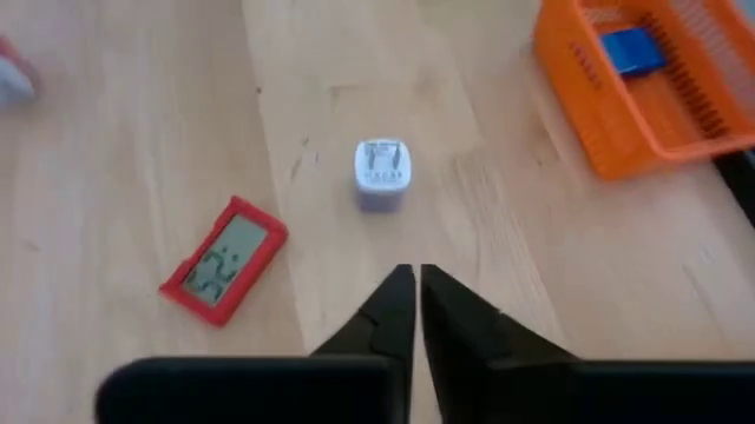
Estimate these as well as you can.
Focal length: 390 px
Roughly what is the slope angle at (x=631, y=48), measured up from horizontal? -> 3°
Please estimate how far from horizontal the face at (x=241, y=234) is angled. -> 2°
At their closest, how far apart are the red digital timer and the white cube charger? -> 41 mm
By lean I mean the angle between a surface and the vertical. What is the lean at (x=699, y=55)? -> 9°
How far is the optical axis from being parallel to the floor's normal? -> 22°
